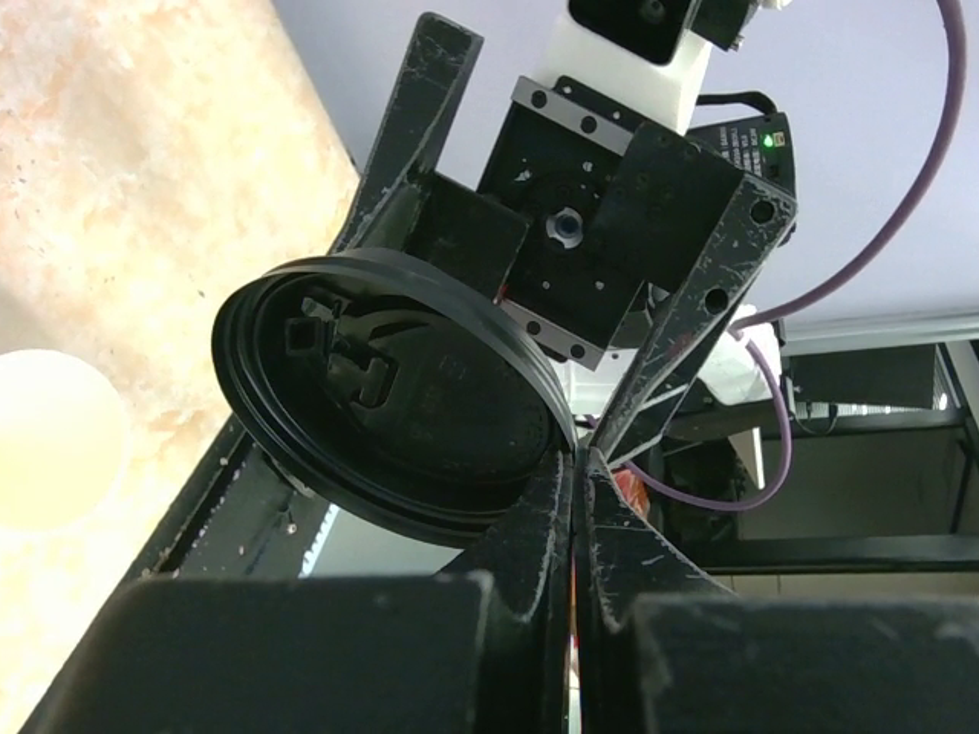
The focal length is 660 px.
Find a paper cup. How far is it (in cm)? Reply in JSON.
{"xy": [19, 419], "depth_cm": 36.3}
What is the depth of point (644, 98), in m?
0.236
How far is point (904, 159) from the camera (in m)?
0.726
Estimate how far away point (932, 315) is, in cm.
87.3
